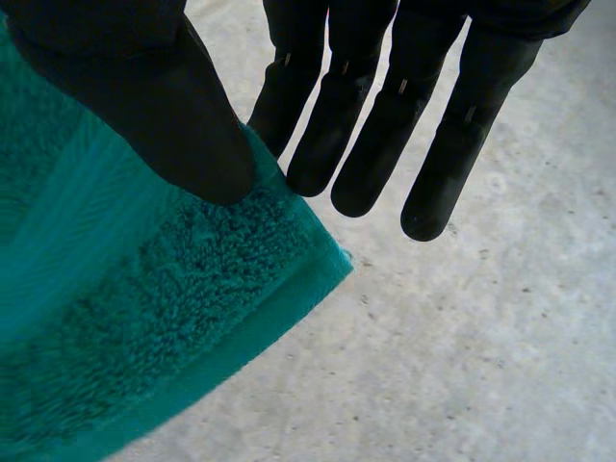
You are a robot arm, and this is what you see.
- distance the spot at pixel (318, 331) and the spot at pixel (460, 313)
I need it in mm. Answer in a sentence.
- The direct distance between the spot at pixel (318, 331) and the spot at pixel (460, 313) works out to 225 mm.
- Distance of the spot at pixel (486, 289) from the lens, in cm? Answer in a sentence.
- Looking through the camera, the spot at pixel (486, 289) is about 59.3 cm away.
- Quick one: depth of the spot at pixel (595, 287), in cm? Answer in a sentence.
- The spot at pixel (595, 287) has a depth from the camera of 65.0 cm.
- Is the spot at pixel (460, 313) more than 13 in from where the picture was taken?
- yep
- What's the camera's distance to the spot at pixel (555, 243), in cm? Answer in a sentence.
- The camera sees the spot at pixel (555, 243) at a depth of 64.7 cm.
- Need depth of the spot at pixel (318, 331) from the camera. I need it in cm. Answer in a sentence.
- The spot at pixel (318, 331) is at a depth of 51.6 cm.
